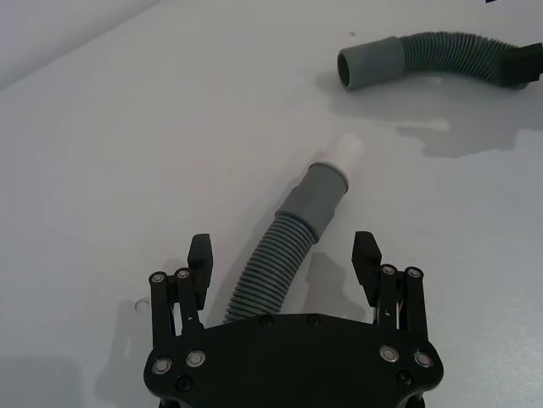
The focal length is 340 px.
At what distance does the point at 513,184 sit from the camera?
21.8cm

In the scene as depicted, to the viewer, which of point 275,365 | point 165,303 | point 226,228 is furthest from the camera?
point 226,228

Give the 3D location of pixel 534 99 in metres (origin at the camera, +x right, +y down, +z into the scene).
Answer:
(0.198, -0.080, 0.248)

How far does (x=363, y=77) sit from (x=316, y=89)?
1.50 inches

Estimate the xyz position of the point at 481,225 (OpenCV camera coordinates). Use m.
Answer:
(0.131, 0.012, 0.205)

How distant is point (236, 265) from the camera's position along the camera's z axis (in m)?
0.20

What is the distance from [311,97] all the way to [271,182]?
0.09 meters

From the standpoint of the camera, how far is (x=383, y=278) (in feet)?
0.46

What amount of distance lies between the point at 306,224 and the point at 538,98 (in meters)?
0.22

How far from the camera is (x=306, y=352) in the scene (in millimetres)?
99

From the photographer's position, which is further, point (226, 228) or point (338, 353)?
point (226, 228)

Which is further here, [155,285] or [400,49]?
[400,49]

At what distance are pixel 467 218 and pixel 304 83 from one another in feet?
0.51

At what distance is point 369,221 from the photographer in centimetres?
20.6

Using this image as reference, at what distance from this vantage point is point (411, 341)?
0.10 m

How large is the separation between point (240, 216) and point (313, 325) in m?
0.11

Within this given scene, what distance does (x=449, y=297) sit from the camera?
0.18m

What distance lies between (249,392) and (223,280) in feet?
0.35

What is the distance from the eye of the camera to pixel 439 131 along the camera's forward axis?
23.9 centimetres

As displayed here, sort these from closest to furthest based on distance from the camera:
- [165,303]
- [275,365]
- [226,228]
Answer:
[275,365]
[165,303]
[226,228]

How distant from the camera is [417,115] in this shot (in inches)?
9.74

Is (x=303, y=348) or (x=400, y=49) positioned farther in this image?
(x=400, y=49)

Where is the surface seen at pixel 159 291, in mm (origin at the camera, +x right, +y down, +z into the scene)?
(-46, 35, 136)
